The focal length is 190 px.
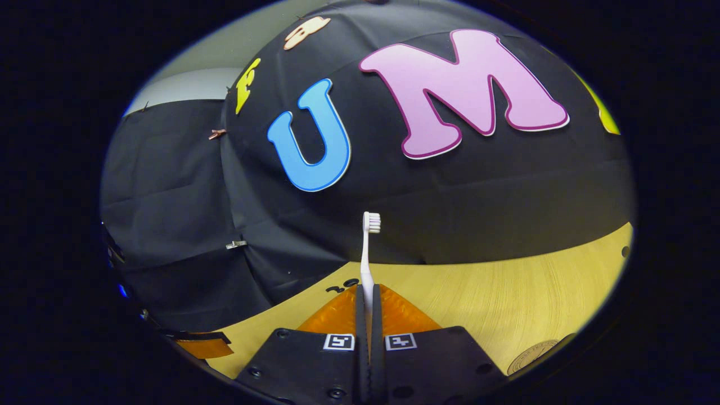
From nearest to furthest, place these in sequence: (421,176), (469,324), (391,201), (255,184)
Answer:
(469,324) < (421,176) < (391,201) < (255,184)

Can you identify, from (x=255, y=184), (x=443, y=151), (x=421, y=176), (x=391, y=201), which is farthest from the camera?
(x=255, y=184)

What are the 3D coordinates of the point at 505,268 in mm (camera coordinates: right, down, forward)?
(333, 157, 291)

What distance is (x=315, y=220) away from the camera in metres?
0.588

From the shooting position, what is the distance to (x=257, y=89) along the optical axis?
47.8 cm

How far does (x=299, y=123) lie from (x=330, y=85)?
0.158 metres

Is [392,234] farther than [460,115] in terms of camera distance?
Yes

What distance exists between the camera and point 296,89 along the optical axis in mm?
404

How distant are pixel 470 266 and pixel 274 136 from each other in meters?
0.731

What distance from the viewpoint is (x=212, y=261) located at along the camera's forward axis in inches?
25.66

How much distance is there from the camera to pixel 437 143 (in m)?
0.304

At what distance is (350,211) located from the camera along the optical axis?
51.1cm

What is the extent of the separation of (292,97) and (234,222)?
75.8 centimetres

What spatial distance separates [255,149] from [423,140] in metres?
0.628

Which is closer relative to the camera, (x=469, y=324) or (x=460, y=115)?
(x=469, y=324)

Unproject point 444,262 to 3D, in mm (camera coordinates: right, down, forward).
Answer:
(219, 164, 421)

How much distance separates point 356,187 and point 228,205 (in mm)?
776

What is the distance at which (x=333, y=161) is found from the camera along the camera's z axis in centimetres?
45.2

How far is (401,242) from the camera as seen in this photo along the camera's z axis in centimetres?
47.0

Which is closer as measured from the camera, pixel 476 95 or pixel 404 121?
pixel 476 95

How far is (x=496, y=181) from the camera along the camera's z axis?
26.5 centimetres

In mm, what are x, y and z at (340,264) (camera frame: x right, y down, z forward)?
(-80, 245, 649)

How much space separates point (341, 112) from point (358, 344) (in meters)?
0.467
